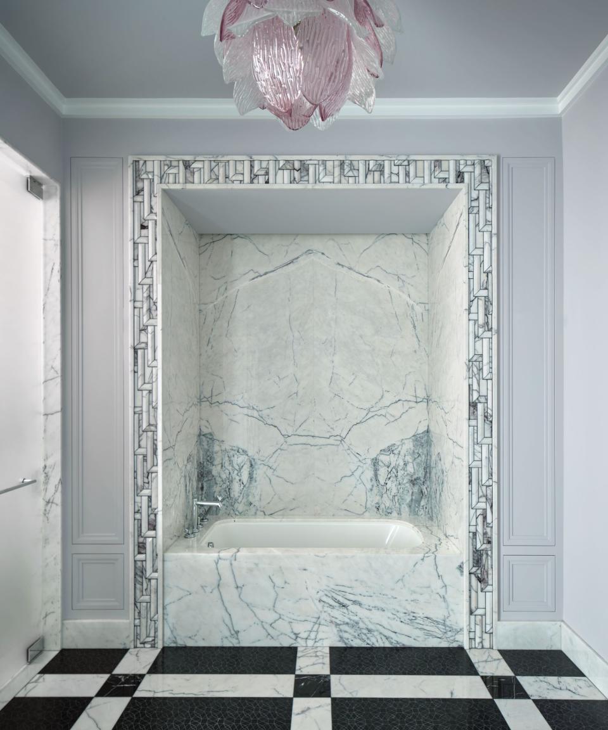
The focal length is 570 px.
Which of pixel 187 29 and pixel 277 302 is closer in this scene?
pixel 187 29

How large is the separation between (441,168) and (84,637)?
2.98 m

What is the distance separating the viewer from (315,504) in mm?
3723

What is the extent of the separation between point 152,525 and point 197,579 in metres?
0.35

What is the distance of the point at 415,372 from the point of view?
3.73m

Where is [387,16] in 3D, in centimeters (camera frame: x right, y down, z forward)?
(25, -102, 168)

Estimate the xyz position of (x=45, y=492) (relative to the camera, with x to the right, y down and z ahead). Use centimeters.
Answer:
(-127, 62, 282)

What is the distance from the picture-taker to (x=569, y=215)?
9.27 feet

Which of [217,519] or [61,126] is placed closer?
[61,126]

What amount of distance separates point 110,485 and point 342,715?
60.0 inches

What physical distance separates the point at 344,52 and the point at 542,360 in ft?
6.20

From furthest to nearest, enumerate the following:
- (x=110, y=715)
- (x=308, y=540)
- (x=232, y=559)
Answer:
(x=308, y=540)
(x=232, y=559)
(x=110, y=715)

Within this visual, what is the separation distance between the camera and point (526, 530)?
9.45ft

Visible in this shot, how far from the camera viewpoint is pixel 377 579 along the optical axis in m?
2.85

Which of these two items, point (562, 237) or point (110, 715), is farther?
point (562, 237)

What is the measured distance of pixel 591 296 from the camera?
2.61 metres

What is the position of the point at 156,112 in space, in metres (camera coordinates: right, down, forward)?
(-0.76, -1.29, 2.93)

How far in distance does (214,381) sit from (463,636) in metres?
2.06

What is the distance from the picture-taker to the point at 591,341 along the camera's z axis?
2.60m

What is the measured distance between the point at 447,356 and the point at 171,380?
153 centimetres

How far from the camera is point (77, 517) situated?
2906mm

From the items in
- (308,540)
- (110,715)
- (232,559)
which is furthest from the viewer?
(308,540)

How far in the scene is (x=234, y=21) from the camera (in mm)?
1603
